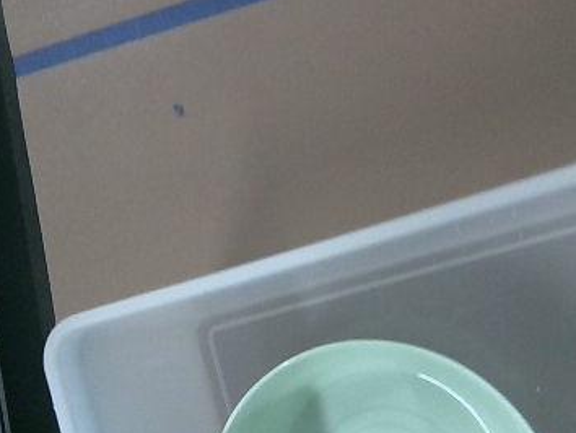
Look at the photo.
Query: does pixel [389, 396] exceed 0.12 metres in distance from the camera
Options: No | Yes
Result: Yes
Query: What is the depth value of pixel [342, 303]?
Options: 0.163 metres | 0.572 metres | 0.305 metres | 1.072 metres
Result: 0.305 metres
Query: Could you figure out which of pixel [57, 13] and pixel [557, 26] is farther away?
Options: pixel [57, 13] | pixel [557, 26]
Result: pixel [57, 13]
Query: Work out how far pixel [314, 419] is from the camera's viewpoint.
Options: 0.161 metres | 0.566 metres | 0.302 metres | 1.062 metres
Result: 0.302 metres
